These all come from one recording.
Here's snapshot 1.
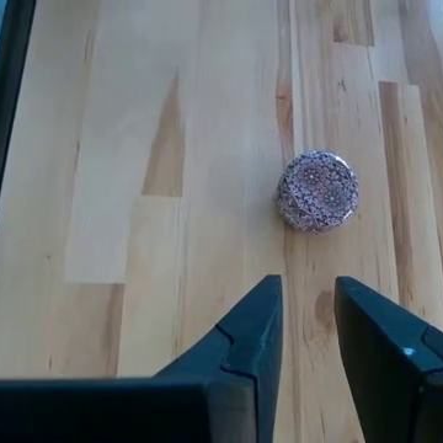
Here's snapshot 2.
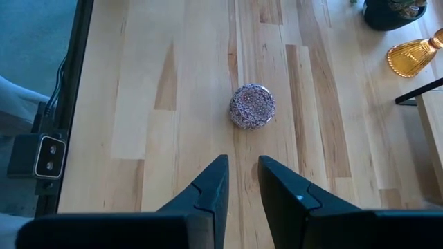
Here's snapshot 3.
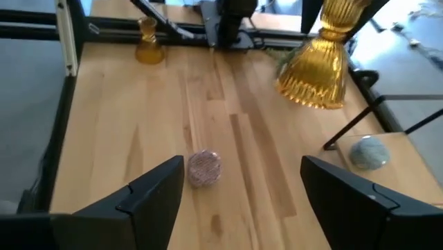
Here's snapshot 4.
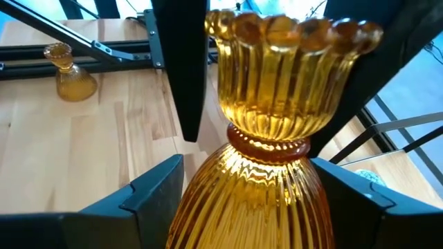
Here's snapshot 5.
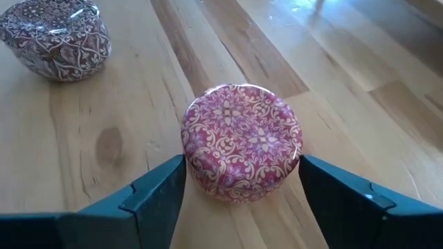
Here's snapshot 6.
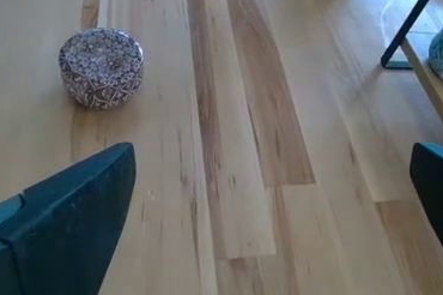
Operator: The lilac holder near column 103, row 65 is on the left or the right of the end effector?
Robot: left
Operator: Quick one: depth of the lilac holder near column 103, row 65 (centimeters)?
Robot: ~29.2 cm
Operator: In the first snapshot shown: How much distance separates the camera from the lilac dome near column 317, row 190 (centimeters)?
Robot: ~30.6 cm
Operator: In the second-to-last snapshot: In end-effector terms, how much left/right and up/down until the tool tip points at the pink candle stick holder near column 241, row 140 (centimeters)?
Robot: 0.3 cm to the left, 1.1 cm up
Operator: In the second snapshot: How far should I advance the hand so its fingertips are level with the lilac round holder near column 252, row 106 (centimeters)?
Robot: ~20.0 cm
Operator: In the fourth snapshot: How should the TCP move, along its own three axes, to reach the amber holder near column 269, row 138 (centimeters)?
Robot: 0.3 cm to the right, 2.8 cm up, 3.4 cm back
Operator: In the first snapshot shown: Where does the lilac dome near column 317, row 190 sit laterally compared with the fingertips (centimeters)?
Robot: 1.9 cm to the right
